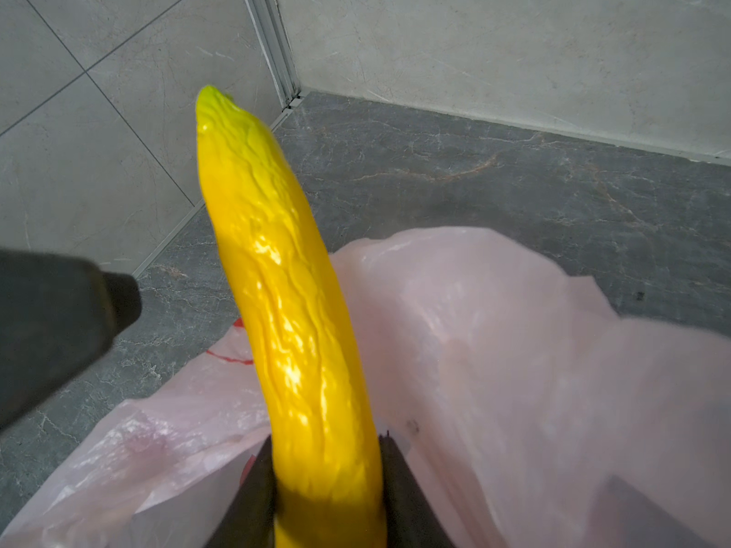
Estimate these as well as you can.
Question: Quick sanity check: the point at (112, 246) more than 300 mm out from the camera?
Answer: yes

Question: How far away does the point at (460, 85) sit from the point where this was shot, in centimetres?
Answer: 44.6 cm

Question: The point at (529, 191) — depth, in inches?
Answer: 14.5 in

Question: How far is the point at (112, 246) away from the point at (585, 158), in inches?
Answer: 25.1 in

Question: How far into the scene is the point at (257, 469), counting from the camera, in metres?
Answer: 0.075 m

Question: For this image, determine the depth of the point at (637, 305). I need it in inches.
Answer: 11.6 in

